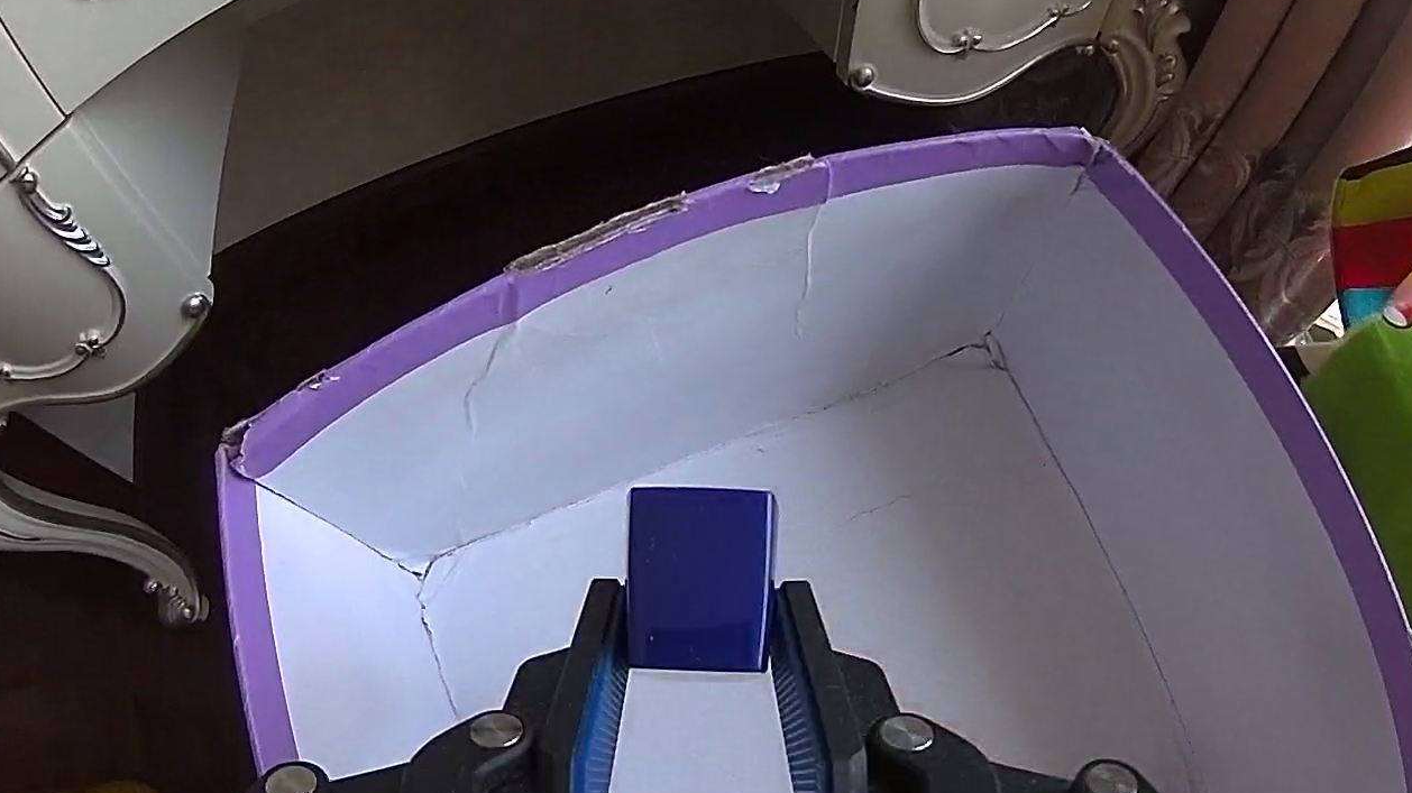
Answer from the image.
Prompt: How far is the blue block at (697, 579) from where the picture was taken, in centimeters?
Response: The depth is 10.0 cm.

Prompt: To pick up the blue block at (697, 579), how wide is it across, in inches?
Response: My estimate is 0.9 in.

